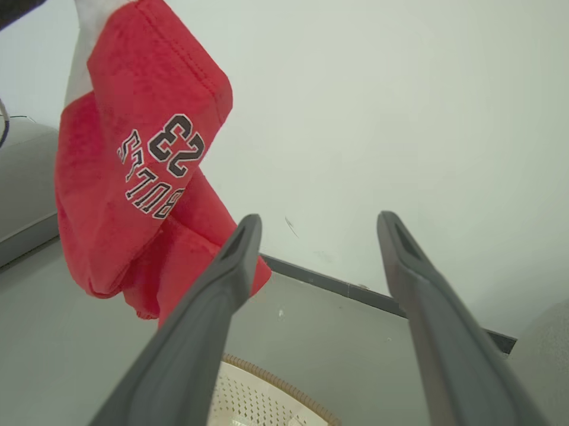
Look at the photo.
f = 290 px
**Question:** Where along the depth axis is the surface at (527, 132), counting from the camera? Report lengths in meters.
**Answer:** 0.357 m

**Question:** If you stretched a string from the surface at (331, 164) straight to the surface at (362, 142), how long would it be? Report lengths in meters.
**Answer:** 0.069 m

**Question:** The surface at (527, 132) from the surface at (551, 225), distance? Report lengths in meters.
**Answer:** 0.141 m

**Question:** Depth to the surface at (362, 142), please. Report lengths in meters.
**Answer:** 0.478 m

**Question:** depth from camera for the surface at (402, 194)
Report lengths in meters.
**Answer:** 0.482 m

